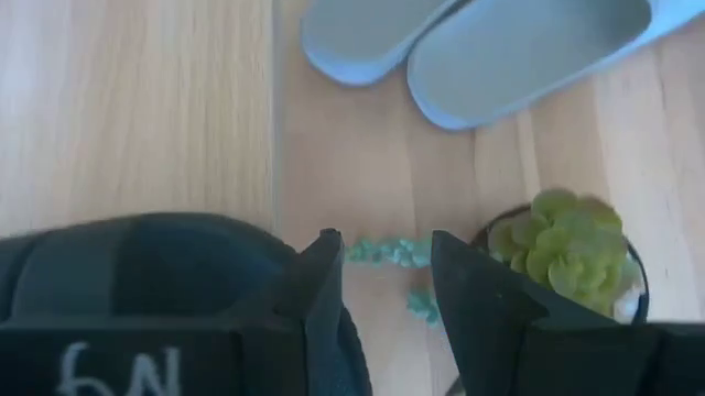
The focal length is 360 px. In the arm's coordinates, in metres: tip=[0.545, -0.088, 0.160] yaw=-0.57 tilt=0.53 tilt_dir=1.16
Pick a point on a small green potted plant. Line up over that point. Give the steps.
Small green potted plant: pixel (567, 246)
Spot straight below the gripper: (389, 258)
Gap right in the image ~ 0.092 m
Gap up in the image ~ 0.006 m
Image right, in the arm's axes = (cos(yaw), sin(yaw)) = (cos(-0.57), sin(-0.57)) = (0.842, -0.540)
Image up, in the arm's axes = (-sin(yaw), cos(yaw)) = (0.540, 0.842)
Move = gap right * image right + gap up * image up = 0.092 * (0.842, -0.540) + 0.006 * (0.540, 0.842) = (0.081, -0.045) m
Target = tip + move = (0.545, -0.088) + (0.081, -0.045) = (0.626, -0.133) m
Length of the move = sqrt(0.081**2 + (-0.045)**2) = 0.093 m
Lined up before the move (within 0.02 m)? 0.093 >= 0.02, so no
